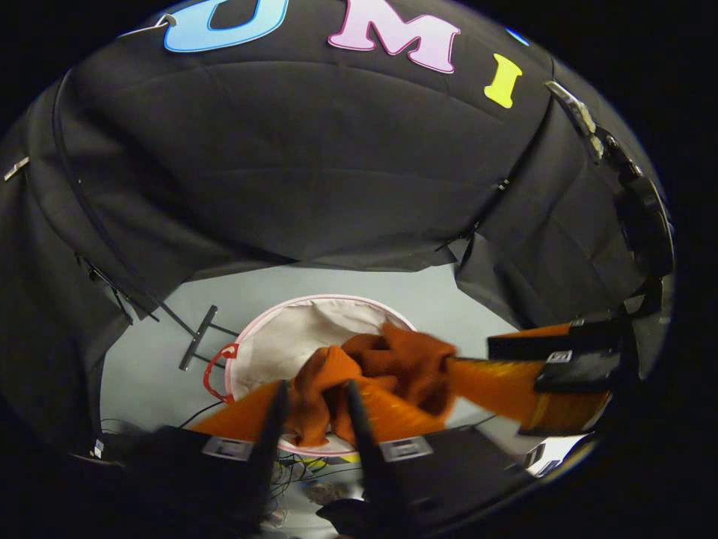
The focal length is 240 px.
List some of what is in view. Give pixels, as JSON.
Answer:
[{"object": "rust-orange garment", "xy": [393, 359]}, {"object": "white laundry hamper", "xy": [289, 329]}]

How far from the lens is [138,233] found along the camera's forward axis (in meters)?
0.52

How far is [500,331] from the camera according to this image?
1.14 m

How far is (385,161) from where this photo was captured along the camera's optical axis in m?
0.66

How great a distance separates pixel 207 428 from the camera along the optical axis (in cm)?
6.7

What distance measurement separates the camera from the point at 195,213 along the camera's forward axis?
0.58 metres

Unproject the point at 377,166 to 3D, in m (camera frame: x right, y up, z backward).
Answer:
(0.067, 0.355, -0.672)

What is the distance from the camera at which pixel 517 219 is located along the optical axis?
38.13 inches

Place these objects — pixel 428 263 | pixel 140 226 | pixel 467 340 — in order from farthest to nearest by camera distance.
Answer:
pixel 428 263, pixel 467 340, pixel 140 226

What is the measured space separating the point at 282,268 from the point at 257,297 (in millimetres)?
190

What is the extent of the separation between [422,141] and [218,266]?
892 mm

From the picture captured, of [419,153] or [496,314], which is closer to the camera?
[419,153]

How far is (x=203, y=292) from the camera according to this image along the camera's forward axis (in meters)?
0.88

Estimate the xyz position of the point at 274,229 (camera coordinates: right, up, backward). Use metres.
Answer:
(-0.282, 0.157, -0.764)

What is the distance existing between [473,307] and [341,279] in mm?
746

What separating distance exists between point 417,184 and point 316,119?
44.6cm

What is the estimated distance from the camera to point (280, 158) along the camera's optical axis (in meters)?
0.54

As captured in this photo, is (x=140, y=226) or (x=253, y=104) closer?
(x=253, y=104)
